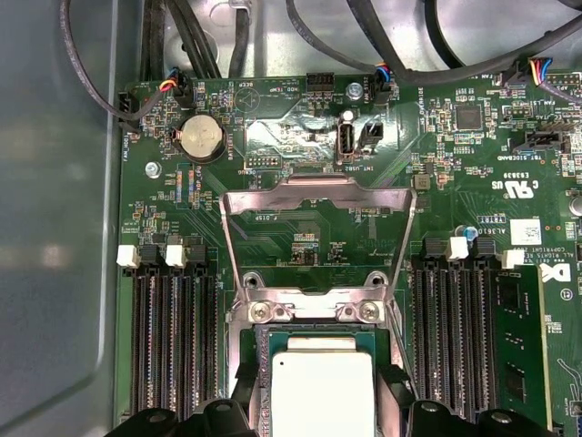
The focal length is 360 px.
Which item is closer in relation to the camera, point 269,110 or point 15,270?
point 15,270

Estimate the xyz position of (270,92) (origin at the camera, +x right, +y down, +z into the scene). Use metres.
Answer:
(-0.010, -0.062, 0.170)

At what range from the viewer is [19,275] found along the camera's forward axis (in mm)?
113

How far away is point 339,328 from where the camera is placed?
15.3 centimetres

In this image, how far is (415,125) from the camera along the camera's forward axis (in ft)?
0.542

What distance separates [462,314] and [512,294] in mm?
23

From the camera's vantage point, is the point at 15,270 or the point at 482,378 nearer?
the point at 15,270

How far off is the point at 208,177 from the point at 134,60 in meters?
0.076

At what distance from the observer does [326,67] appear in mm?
184

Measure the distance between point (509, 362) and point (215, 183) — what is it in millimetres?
144

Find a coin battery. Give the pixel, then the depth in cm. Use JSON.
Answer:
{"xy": [201, 138], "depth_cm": 16.3}

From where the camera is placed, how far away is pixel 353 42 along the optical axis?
0.185 metres

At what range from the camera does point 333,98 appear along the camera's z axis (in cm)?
16.8

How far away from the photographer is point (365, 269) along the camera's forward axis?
16.0cm

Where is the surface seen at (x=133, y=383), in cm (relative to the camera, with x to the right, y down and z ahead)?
(-7.0, 7.1, 15.8)

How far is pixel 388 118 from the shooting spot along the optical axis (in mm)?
166

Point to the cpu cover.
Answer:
(314, 193)

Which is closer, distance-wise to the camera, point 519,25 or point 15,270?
point 15,270

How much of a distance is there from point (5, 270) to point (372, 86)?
0.157 meters
